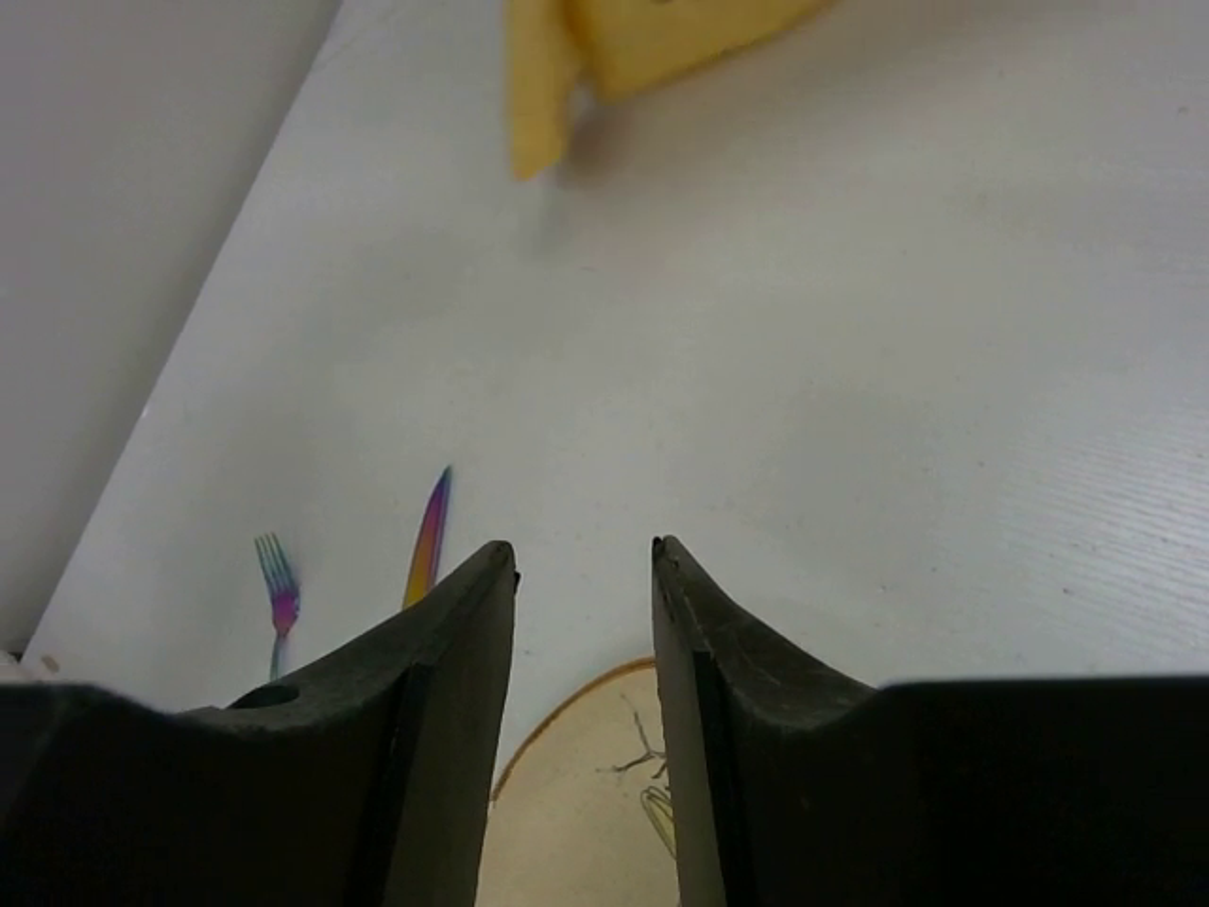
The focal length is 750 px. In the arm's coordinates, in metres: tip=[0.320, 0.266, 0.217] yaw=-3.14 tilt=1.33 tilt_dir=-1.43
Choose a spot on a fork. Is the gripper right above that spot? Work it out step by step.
Fork: at (278, 577)
Spot straight below the gripper: (824, 673)
Error right in the image: about -0.338 m
Error up in the image: about 0.084 m
Image right, in the arm's axes = (cos(yaw), sin(yaw)) = (cos(-3.14), sin(-3.14)) = (-1.000, -0.002)
Image up, in the arm's axes = (-sin(yaw), cos(yaw)) = (0.002, -1.000)
Move = error right * image right + error up * image up = -0.338 * (-1.000, -0.002) + 0.084 * (0.002, -1.000) = (0.338, -0.083) m
Target = tip + move = (0.320, 0.266) + (0.338, -0.083) = (0.658, 0.183) m
Length of the move = sqrt(0.338^2 + (-0.083)^2) = 0.348 m
Lined up (within 0.02 m)? 0.348 >= 0.02, so no
